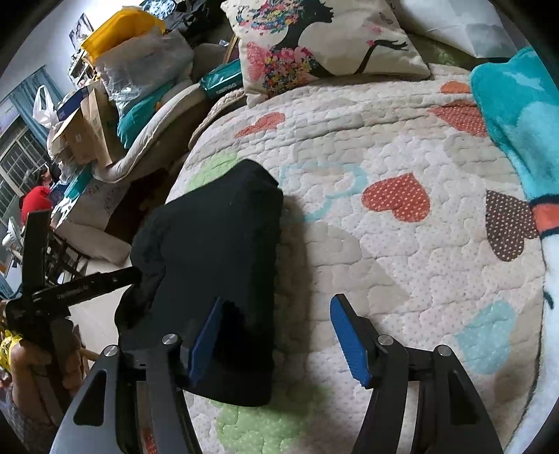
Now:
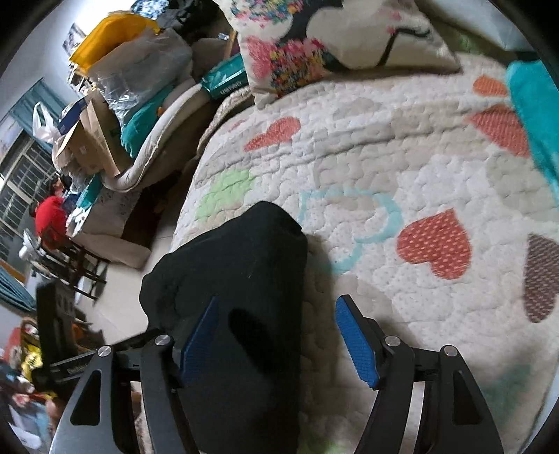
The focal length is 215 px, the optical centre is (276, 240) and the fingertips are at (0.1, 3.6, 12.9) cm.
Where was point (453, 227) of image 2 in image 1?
[412, 184]
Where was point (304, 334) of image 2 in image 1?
[278, 274]
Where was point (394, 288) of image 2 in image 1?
[361, 230]
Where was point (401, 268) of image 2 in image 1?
[367, 215]
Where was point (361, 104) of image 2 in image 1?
[338, 102]
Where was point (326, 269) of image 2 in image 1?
[300, 219]
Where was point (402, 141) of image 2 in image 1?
[370, 128]
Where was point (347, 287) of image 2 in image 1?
[319, 231]
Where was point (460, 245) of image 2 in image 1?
[419, 197]
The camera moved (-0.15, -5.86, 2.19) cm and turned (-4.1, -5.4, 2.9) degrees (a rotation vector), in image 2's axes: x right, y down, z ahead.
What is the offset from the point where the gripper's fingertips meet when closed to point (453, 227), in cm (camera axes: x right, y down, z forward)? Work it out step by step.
Match in image 1: (412, 184)
Lens distortion: too large to triangulate
Depth by eye ≈ 12.6 cm
Right of the camera ≈ 13.9 cm
Down from the camera ≈ -1.0 cm
Offset = (right, down, depth) − fingertips = (13.9, -1.0, 12.6) − (0.1, 3.6, 12.9) = (13.8, -4.6, -0.3) cm
If I closed now, would that point be between the fingertips? no
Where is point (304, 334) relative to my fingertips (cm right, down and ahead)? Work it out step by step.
Match in image 1: (278, 274)
Lens distortion: too large to triangulate
Depth by eye ≈ 15.6 cm
Right of the camera ≈ 2.2 cm
Down from the camera ≈ 7.4 cm
Offset = (right, down, depth) − fingertips = (2.2, 7.4, 15.6) − (0.1, 3.6, 12.9) = (2.1, 3.8, 2.7) cm
If I closed now, would that point be between the fingertips? no
